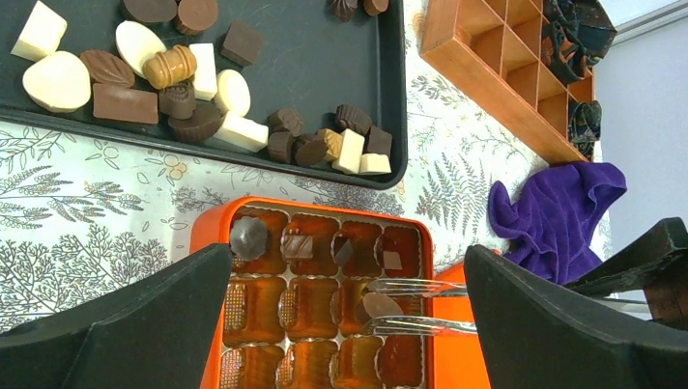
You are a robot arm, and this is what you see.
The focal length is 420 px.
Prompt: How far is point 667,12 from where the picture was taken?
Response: 30.0 inches

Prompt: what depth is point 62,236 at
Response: 9.5 inches

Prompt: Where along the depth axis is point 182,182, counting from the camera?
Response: 11.4 inches

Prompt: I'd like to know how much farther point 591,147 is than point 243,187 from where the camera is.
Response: 11.5 inches

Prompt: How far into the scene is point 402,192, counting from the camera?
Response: 16.6 inches

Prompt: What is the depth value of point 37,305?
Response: 9.1 inches

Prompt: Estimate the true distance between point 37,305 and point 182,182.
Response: 4.2 inches

